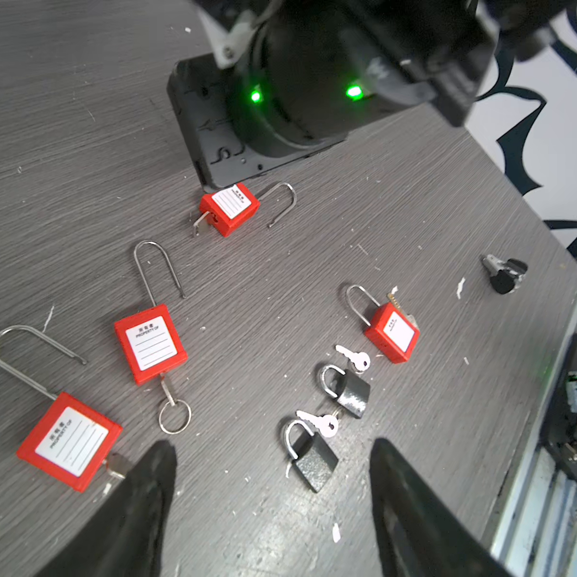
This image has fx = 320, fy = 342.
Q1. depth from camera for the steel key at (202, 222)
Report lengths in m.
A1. I'd estimate 0.313 m.

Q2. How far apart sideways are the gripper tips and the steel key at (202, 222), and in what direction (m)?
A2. 0.061 m to the left or so.

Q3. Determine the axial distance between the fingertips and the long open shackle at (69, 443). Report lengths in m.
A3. Still 0.075 m.

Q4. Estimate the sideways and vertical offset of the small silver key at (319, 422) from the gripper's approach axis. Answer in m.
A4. Aligning the claw with the small silver key at (319, 422) in the end effector's frame takes 0.048 m to the right and 0.148 m down.

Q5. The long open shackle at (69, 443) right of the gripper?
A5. no

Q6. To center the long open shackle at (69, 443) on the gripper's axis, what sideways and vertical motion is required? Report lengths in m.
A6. Move 0.122 m to the left and 0.089 m down.

